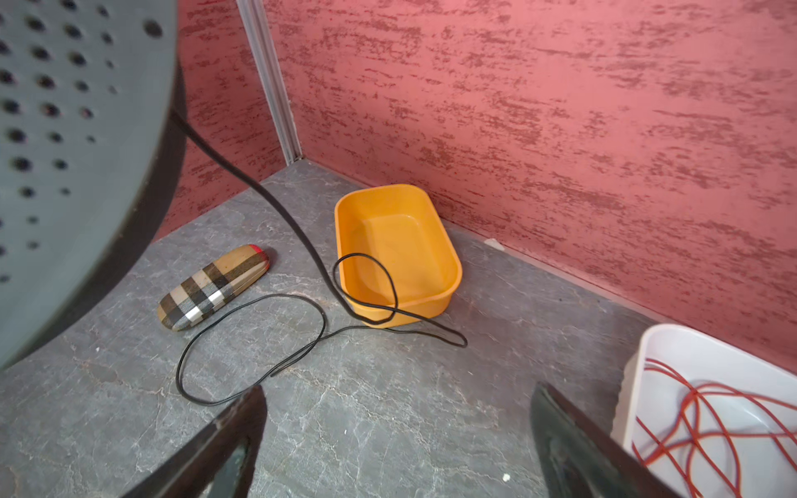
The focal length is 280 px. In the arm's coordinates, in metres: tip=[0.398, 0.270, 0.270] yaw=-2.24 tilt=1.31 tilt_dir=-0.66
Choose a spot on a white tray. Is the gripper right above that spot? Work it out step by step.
White tray: pixel (627, 401)
Going straight down, the gripper lands: below the picture
Offset right in the picture ≈ 0.224 m
Offset up in the picture ≈ 0.067 m
Picture right, in the arm's axes = (cos(yaw), sin(yaw)) = (cos(-2.24), sin(-2.24)) = (-0.620, -0.784)
Picture up, in the arm's axes = (-sin(yaw), cos(yaw)) = (0.784, -0.620)
Move = offset right × picture right + offset up × picture up = 0.224 × (-0.620, -0.784) + 0.067 × (0.784, -0.620) = (-0.086, -0.217) m
Target = tip + move = (0.398, 0.270) + (-0.086, -0.217) = (0.312, 0.053) m
Distance to move = √((-0.086)² + (-0.217)²) = 0.233 m
Lined up (within 0.02 m)? 0.233 ≥ 0.02, so no
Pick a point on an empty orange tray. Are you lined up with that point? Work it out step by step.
Empty orange tray: pixel (426, 307)
Going straight down, the gripper lands: below the picture
Offset right in the picture ≈ 0.038 m
Offset up in the picture ≈ 0.178 m
Picture right, in the arm's axes = (cos(yaw), sin(yaw)) = (cos(-2.24), sin(-2.24)) = (-0.620, -0.784)
Picture up, in the arm's axes = (-sin(yaw), cos(yaw)) = (0.784, -0.620)
Move = offset right × picture right + offset up × picture up = 0.038 × (-0.620, -0.784) + 0.178 × (0.784, -0.620) = (0.116, -0.140) m
Target = tip + move = (0.398, 0.270) + (0.116, -0.140) = (0.514, 0.130) m
Distance to move = √(0.116² + (-0.140)²) = 0.182 m
Lined up (within 0.02 m)? 0.182 ≥ 0.02, so no
